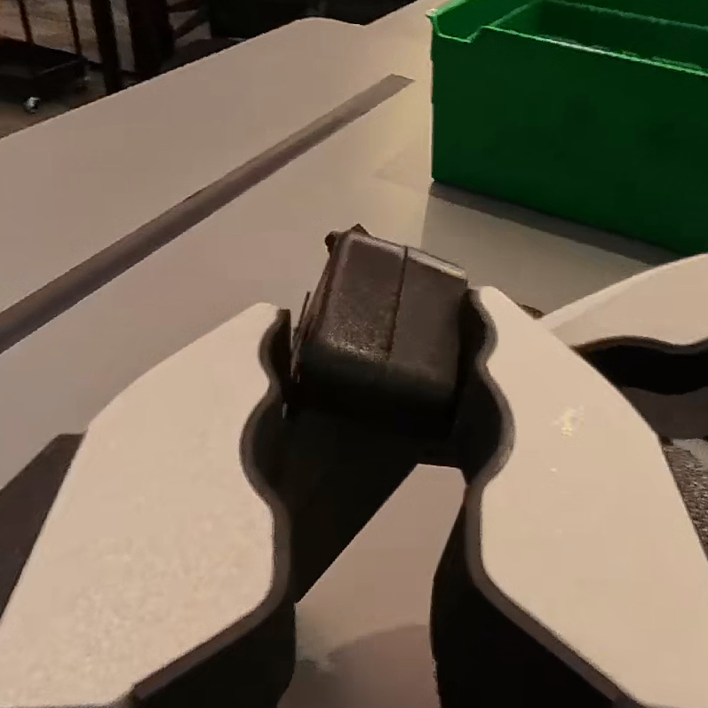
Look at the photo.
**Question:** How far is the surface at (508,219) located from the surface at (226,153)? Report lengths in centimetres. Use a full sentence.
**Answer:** From the surface at (508,219) to the surface at (226,153) it is 19.8 centimeters.

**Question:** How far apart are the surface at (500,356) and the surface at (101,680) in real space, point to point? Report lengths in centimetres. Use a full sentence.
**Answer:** The distance separating the surface at (500,356) and the surface at (101,680) is roughly 6.9 centimeters.

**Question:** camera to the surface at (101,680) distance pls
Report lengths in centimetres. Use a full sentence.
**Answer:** In this image, the depth of the surface at (101,680) is roughly 6.5 centimeters.

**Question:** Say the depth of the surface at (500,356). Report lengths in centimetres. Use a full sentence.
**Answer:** Seen from the camera, the surface at (500,356) lies at a depth of 10.9 centimeters.

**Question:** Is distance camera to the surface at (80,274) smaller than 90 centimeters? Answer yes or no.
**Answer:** Yes.

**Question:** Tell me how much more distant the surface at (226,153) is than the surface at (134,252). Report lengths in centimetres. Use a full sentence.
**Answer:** Subtracting the depth of the surface at (134,252) from that of the surface at (226,153) gives 10.5 centimeters.

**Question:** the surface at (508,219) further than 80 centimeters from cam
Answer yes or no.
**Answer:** No.

